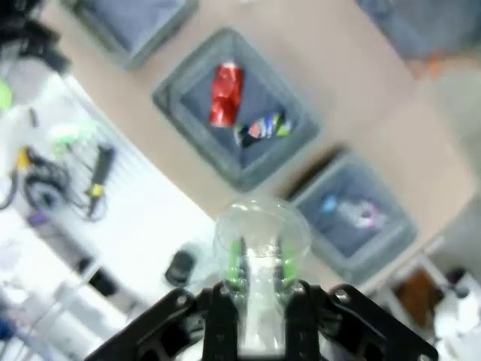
Tell me how wide the crushed red can is. (in mm) Tell me briefly.
Somewhere near 59 mm.
How far away does the crushed red can sit from the point where this was shot, in mm? Tell me briefly.
Close to 508 mm.
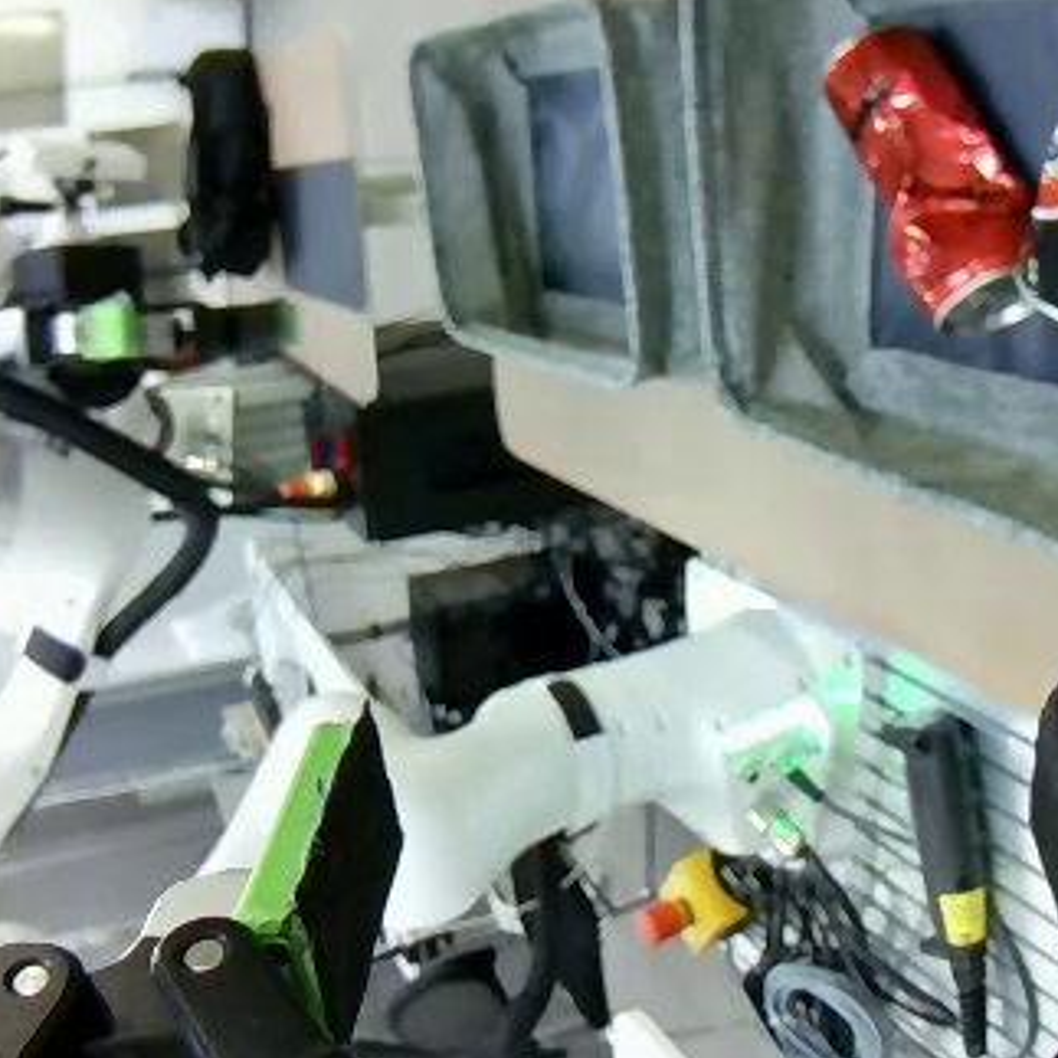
Tell me how wide the red can is. (in mm) Tell me briefly.
Somewhere near 52 mm.
How far away does the red can sit from the point where this was shot, in mm? Tell me briefly.
Close to 458 mm.
